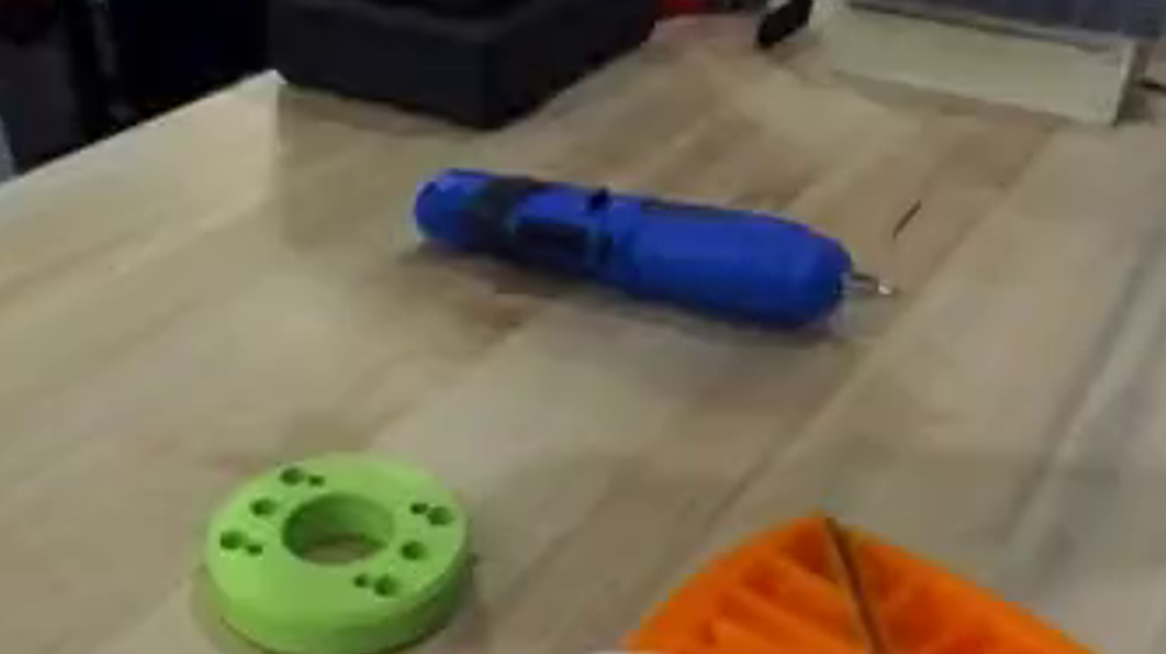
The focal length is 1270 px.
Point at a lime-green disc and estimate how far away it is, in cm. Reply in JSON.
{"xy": [337, 536], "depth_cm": 44.9}
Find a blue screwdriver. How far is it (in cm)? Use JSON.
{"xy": [733, 264], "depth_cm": 55.1}
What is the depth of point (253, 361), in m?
0.546
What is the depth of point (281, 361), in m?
0.546
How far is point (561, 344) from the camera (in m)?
0.560
